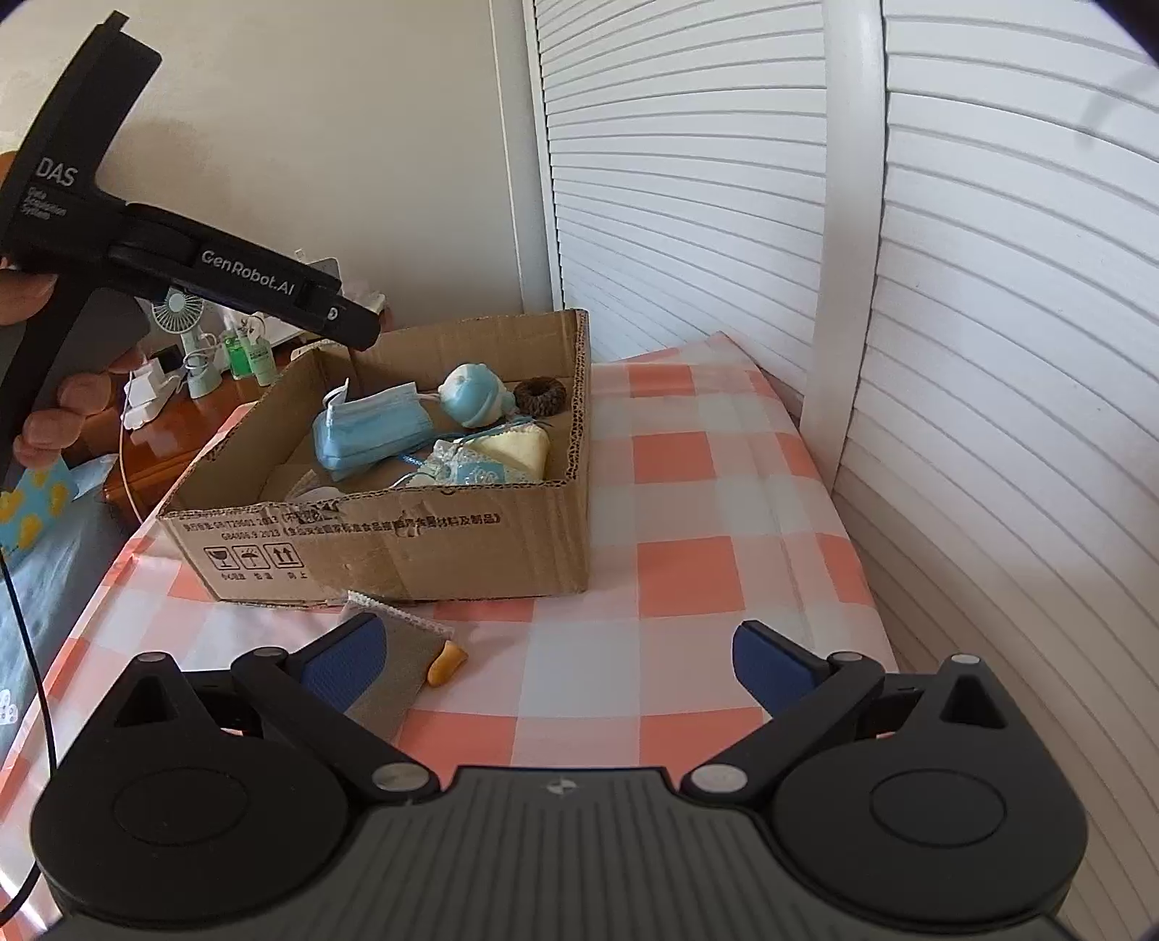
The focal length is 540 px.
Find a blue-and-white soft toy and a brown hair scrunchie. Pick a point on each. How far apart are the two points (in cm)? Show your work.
Blue-and-white soft toy: pixel (472, 393), depth ~ 36.6 cm
Brown hair scrunchie: pixel (541, 397), depth ~ 39.3 cm
Offset in the image plane ~ 4.7 cm
Depth offset = 39.3 - 36.6 = 2.7 cm
Total distance = sqrt(offset in the image plane**2 + depth offset**2) = sqrt(4.7**2 + 2.7**2) = 5.4 cm
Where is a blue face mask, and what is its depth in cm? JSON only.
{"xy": [388, 423], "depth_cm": 36.0}
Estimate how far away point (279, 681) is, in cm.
8.1
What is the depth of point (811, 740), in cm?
6.8
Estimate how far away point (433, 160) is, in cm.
82.7
